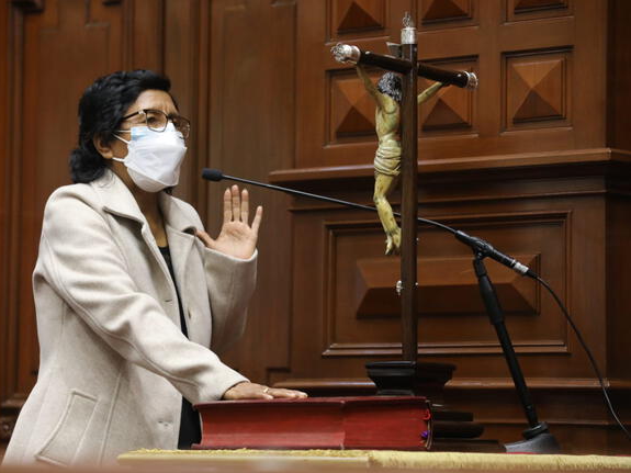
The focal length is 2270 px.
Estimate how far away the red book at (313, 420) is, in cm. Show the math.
Edge pixels: (201, 423), (430, 423)
Physical size ~ 33.2 cm
Apparent size = 430 - 201 = 229 px
Distance = focal length * physical size / apparent size = 2270 * 33.2 / 229 = 329.1 cm
